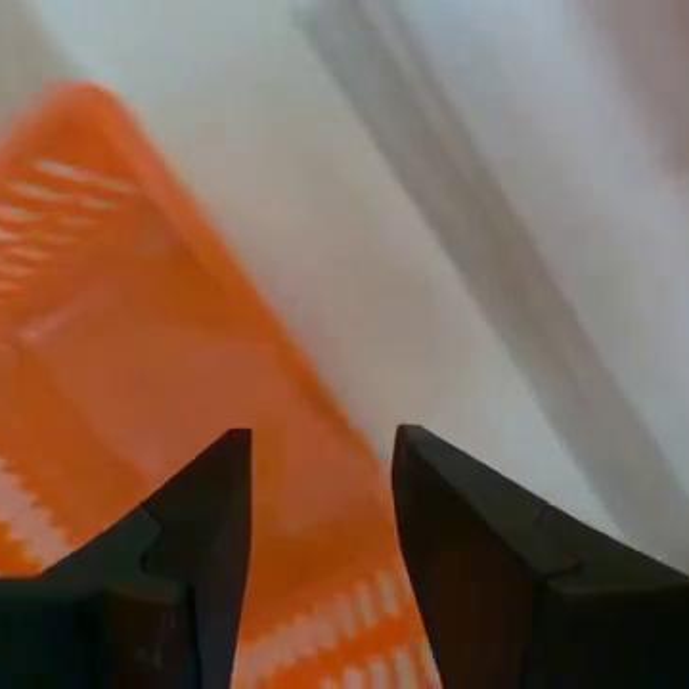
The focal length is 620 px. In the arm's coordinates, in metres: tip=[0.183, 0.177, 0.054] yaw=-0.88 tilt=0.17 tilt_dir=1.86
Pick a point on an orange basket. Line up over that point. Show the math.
Orange basket: pixel (8, 379)
Where the gripper would land: (341, 351)
Error right in the image ≈ -0.094 m
Error up in the image ≈ -0.010 m
Image right, in the arm's axes = (cos(yaw), sin(yaw)) = (cos(-0.88), sin(-0.88)) = (0.637, -0.771)
Image up, in the arm's axes = (-sin(yaw), cos(yaw)) = (0.771, 0.637)
Move = error right * image right + error up * image up = -0.094 * (0.637, -0.771) + (-0.010) * (0.771, 0.637) = (-0.068, 0.066) m
Goal = tip + move = (0.183, 0.177) + (-0.068, 0.066) = (0.115, 0.243) m
Distance to move = sqrt((-0.068)^2 + 0.066^2) = 0.095 m
Lined up to begin with (within 0.02 m)? 0.095 >= 0.02, so no
